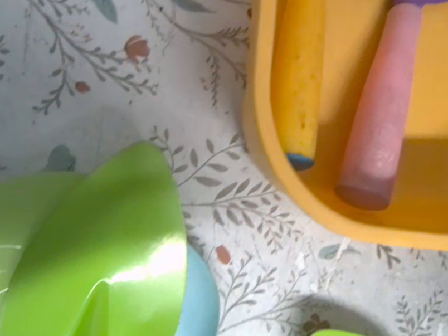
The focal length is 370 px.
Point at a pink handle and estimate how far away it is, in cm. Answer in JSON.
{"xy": [363, 189], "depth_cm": 16.2}
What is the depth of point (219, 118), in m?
0.186
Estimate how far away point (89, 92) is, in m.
0.172
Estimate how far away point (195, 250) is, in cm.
18.0
